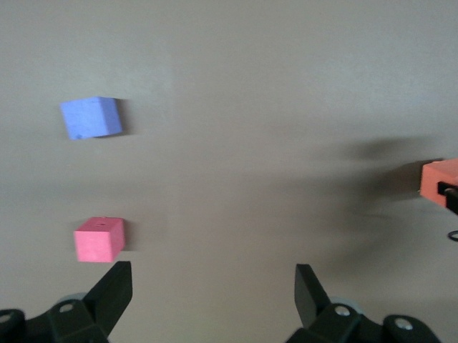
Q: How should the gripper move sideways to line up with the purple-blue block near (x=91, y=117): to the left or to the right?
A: left
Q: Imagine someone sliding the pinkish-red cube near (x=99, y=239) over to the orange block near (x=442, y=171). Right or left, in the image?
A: right
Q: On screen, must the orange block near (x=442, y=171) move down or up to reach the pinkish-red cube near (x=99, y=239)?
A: down
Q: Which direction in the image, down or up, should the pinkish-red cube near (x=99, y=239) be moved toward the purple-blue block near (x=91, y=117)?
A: up
